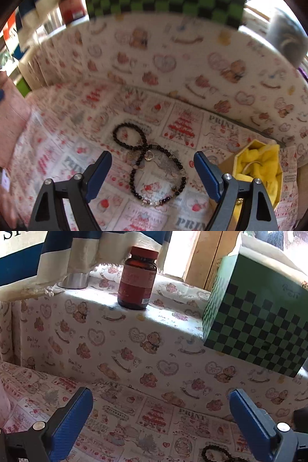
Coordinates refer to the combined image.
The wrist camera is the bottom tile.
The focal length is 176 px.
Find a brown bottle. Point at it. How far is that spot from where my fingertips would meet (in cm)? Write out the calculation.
Where the fingertips would meet: pixel (159, 385), depth ≈ 13.1 cm
Brown bottle: pixel (138, 281), depth ≈ 26.2 cm
Forward = object depth - fingertip depth = 26.2 - 13.1 = 13.1 cm
Right of the fingertips ≈ -3.3 cm
Down from the fingertips ≈ -12.7 cm
Straight-line distance = sqrt(forward^2 + right^2 + down^2) = sqrt(13.1^2 + (-3.3)^2 + (-12.7)^2) = 18.5 cm
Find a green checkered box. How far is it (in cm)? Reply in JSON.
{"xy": [263, 322], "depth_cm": 20.1}
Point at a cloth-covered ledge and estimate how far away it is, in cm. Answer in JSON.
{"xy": [109, 320], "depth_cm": 27.0}
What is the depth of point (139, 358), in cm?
28.8
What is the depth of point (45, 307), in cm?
28.8
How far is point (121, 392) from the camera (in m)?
0.304
